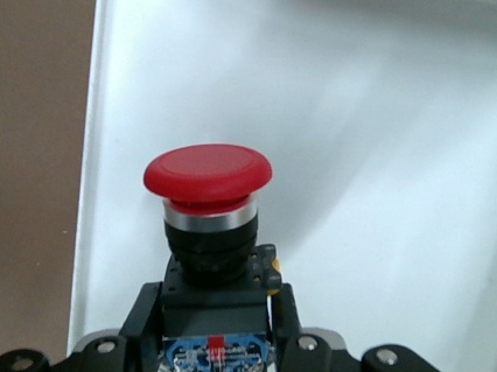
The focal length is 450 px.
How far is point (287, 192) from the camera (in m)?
0.205
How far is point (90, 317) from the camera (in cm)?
18.9
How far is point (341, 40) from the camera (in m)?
0.181
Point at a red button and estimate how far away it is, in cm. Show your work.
Location: (205, 175)
Endpoints: (145, 182), (271, 173)
Span in the image = √((271 - 145)² + (182 - 173)²) = 126 px
Physical span ≈ 3.8 cm
Distance from the camera = focal length · physical span / span in the image = 450 · 3.8 / 126 = 13.6 cm
